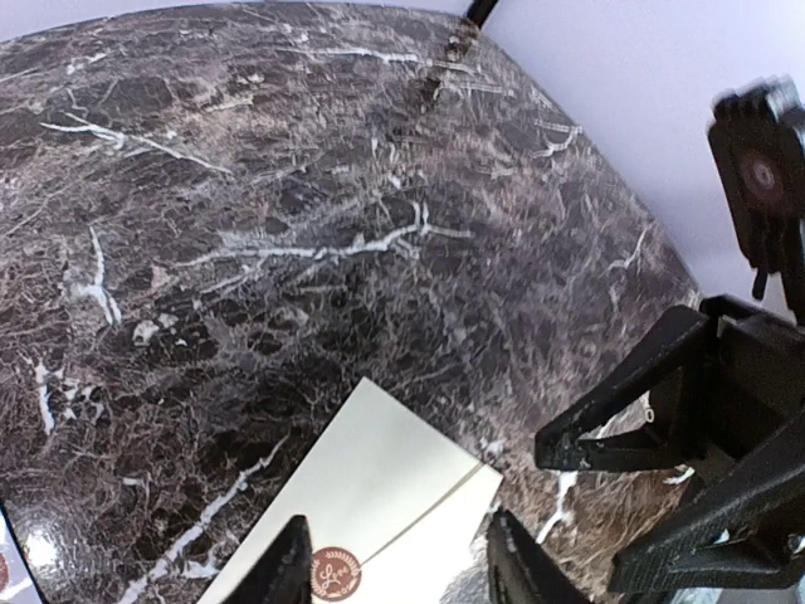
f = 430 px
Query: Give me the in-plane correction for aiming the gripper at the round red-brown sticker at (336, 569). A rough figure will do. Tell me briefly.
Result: Roughly 3 centimetres left and 12 centimetres down.
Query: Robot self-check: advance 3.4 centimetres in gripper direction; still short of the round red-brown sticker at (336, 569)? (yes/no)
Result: Yes.
